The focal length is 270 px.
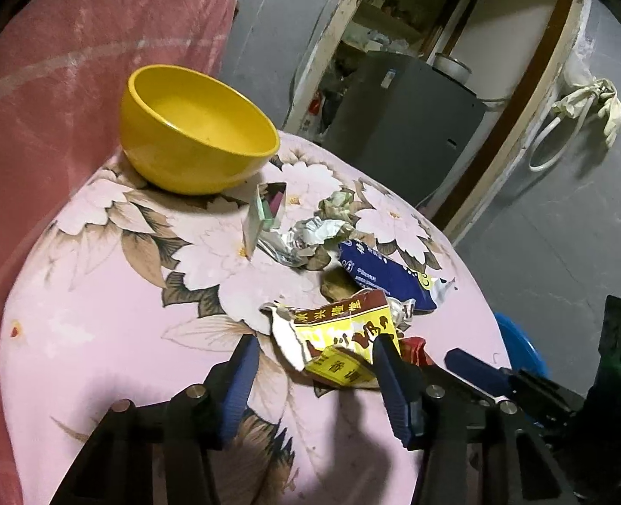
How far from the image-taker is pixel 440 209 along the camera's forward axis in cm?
101.1

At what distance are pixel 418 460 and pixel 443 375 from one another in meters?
0.057

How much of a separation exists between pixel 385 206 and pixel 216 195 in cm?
18.8

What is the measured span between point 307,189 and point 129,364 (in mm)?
221

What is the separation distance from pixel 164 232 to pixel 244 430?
12.3 centimetres

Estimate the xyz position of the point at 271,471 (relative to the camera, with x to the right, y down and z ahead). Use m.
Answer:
(-0.018, 0.095, 0.085)

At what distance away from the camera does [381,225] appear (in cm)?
27.8

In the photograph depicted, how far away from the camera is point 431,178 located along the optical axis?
117.7cm

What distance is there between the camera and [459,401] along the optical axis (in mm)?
64

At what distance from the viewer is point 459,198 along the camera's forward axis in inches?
35.76

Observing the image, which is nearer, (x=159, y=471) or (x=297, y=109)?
(x=159, y=471)

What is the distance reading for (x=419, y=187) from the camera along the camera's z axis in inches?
47.46

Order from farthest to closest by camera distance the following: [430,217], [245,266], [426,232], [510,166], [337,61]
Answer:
[337,61], [430,217], [510,166], [426,232], [245,266]

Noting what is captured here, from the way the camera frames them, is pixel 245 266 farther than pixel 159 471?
Yes

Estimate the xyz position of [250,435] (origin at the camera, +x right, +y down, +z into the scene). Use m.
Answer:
(-0.027, 0.079, 0.093)

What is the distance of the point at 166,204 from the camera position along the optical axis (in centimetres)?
16.7

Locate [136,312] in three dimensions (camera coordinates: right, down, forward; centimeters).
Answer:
(-8.5, 2.7, 10.6)

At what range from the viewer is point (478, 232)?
918 mm

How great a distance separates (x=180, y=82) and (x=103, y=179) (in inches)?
4.71

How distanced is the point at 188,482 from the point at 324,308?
4.55 inches

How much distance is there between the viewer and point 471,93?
34.97 inches

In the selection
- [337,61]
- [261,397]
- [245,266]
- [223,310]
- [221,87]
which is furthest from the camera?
[337,61]

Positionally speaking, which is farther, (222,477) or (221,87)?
(221,87)
